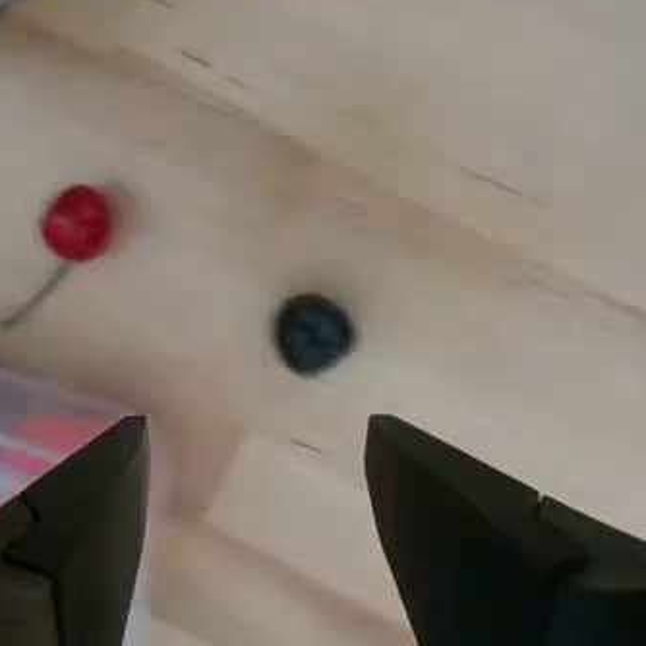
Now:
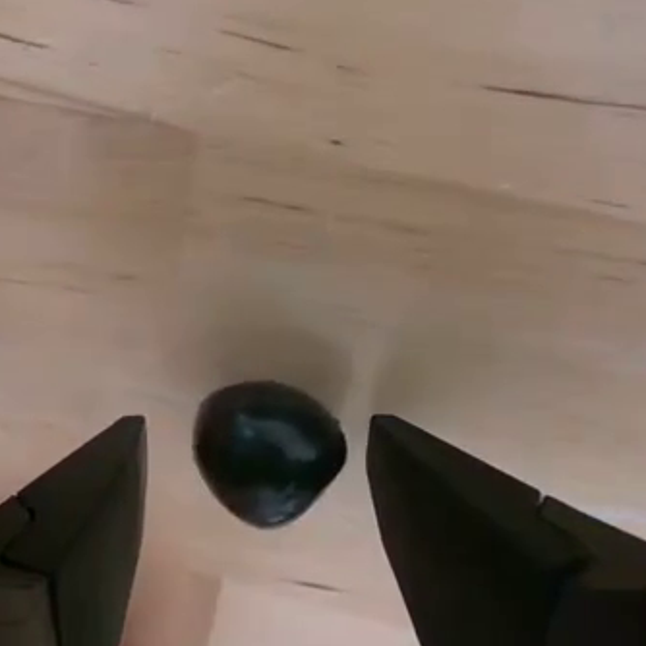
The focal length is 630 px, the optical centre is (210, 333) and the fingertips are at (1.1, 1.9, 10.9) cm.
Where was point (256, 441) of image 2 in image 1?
[307, 323]
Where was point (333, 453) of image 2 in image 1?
[348, 337]
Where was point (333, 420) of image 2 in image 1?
[349, 320]
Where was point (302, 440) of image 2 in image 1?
[332, 327]
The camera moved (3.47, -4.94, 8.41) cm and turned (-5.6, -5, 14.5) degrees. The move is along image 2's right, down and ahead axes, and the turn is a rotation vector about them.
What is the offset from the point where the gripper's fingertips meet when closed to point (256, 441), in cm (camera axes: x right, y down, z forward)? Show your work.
In image 1: (307, 323)
Lens distortion: small
Corrected for the turn = (307, 323) rotated by (5.6, 5, -14.5) degrees = (351, 229)
Parallax in y = 229 - 441 = -212 px
Pixels from centre = 229 - 333 = -104 px
Depth = (focal length · move down - pixels from centre · move ahead) / parallax = (630 · (-4.94) - (-104) · 8.41) / (-212) = (-3112.2 - (-874.64)) / (-212) = -2237.56 / (-212) = 10.6 cm
Right of the camera = (x - centre x) · depth / focal length = (256 - 210) · 10.6 / 630 = 0.8 cm
Down from the camera = (y - centre y) · depth / focal length = (441 - 333) · 10.6 / 630 = 1.8 cm
From the fingertips = (right, down, depth) - fingertips = (0.8, 1.8, 10.6) - (1.1, 1.9, 10.9) = (-0.3, -0.1, -0.3) cm
If I closed now, would that point be between the fingertips? yes
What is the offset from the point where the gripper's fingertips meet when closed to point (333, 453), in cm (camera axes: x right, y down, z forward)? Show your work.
In image 1: (348, 337)
Lens distortion: small
Corrected for the turn = (348, 337) rotated by (5.6, 5, -14.5) degrees = (396, 232)
Parallax in y = 232 - 453 = -221 px
Pixels from centre = 232 - 333 = -101 px
Depth = (focal length · move down - pixels from centre · move ahead) / parallax = (630 · (-4.94) - (-101) · 8.41) / (-221) = (-3112.2 - (-849.41)) / (-221) = -2262.79 / (-221) = 10.2 cm
Right of the camera = (x - centre x) · depth / focal length = (333 - 210) · 10.2 / 630 = 2.0 cm
Down from the camera = (y - centre y) · depth / focal length = (453 - 333) · 10.2 / 630 = 1.9 cm
From the fingertips = (right, down, depth) - fingertips = (2.0, 1.9, 10.2) - (1.1, 1.9, 10.9) = (0.9, 0.0, -0.7) cm
If I closed now, would that point be between the fingertips? yes
